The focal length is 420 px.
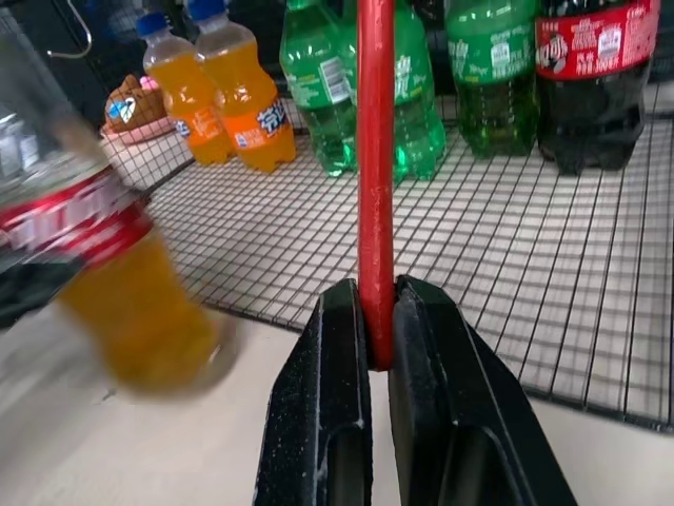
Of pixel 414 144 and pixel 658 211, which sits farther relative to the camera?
pixel 414 144

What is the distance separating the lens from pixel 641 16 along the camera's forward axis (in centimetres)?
24.0

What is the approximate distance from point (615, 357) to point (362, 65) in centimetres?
17.1

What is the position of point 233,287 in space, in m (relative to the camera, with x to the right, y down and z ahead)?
(-0.071, 0.025, 0.294)

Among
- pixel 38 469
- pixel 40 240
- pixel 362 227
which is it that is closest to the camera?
pixel 362 227

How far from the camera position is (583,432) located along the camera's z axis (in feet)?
0.52

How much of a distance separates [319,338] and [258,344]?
0.593ft

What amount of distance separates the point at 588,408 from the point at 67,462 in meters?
0.25

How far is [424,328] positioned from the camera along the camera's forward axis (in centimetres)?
7.3

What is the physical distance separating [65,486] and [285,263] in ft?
0.58

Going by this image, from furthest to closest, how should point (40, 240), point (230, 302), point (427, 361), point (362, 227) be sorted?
point (230, 302), point (40, 240), point (362, 227), point (427, 361)

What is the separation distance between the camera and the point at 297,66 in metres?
0.33

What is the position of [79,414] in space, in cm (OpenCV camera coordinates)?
(-14.8, 9.5, 23.9)

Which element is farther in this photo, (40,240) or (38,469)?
(38,469)

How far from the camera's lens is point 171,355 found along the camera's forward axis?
20.6 centimetres

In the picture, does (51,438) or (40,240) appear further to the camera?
(51,438)

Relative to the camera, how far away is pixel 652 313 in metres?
0.19

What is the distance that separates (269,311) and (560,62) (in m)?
0.24

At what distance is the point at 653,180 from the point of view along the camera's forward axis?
0.26 metres

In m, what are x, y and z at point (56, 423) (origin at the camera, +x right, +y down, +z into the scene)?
(-0.162, 0.100, 0.239)

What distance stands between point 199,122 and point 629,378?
44.7cm

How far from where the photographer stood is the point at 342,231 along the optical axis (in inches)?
12.29

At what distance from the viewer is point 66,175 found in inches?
6.24
